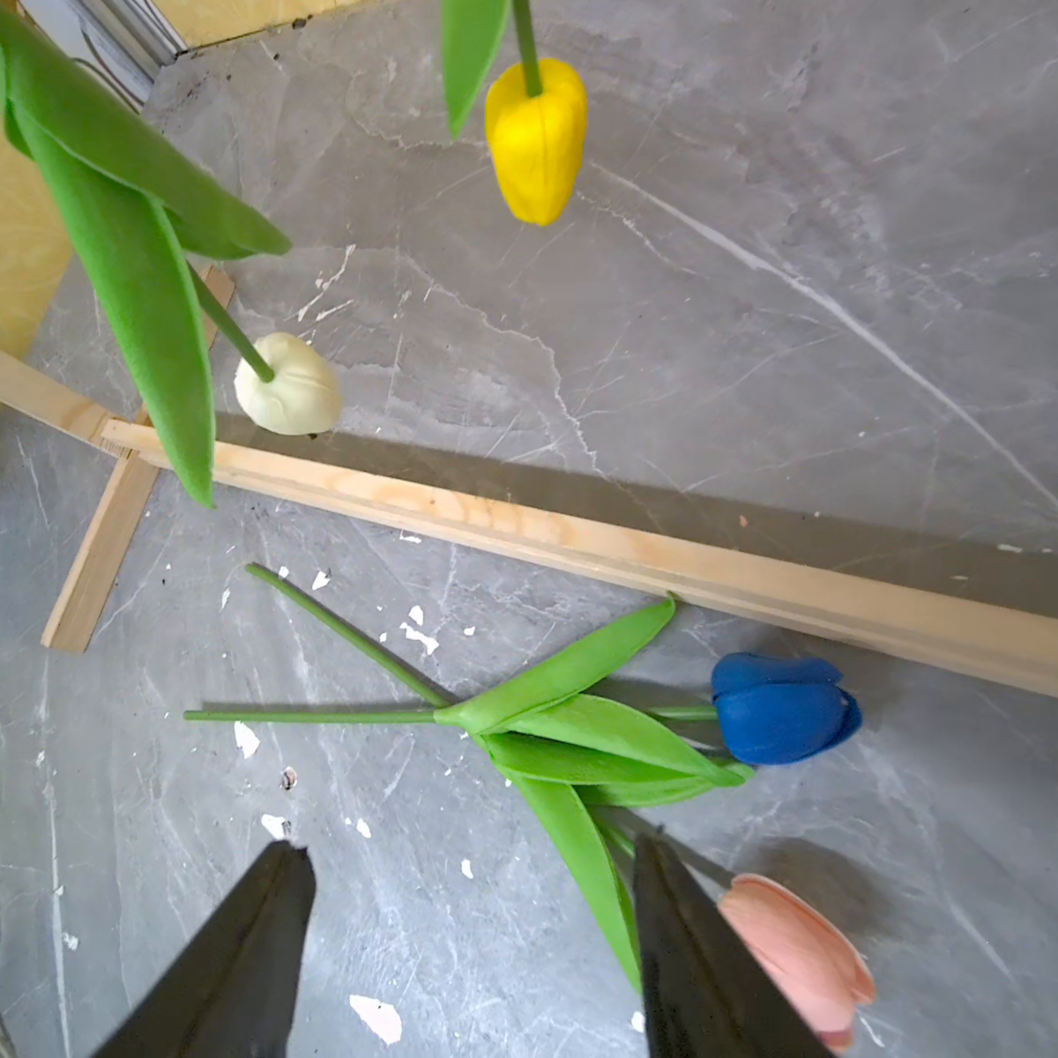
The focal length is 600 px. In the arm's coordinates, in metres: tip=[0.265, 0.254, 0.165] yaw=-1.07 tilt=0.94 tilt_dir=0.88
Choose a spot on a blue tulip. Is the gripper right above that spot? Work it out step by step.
Blue tulip: pixel (784, 711)
Spot straight below the gripper: (643, 828)
Error right in the picture ≈ 0.053 m
Error up in the picture ≈ 0.035 m
Picture right, in the arm's axes = (cos(yaw), sin(yaw)) = (cos(-1.07), sin(-1.07)) = (0.480, -0.877)
Picture up, in the arm's axes = (-sin(yaw), cos(yaw)) = (0.877, 0.480)
Move = error right × picture right + error up × picture up = 0.053 × (0.480, -0.877) + 0.035 × (0.877, 0.480) = (0.056, -0.030) m
New position = tip + move = (0.265, 0.254) + (0.056, -0.030) = (0.321, 0.224) m
Distance to move = √(0.056² + (-0.030)²) = 0.064 m
Lined up (within 0.02 m)? 0.064 ≥ 0.02, so no
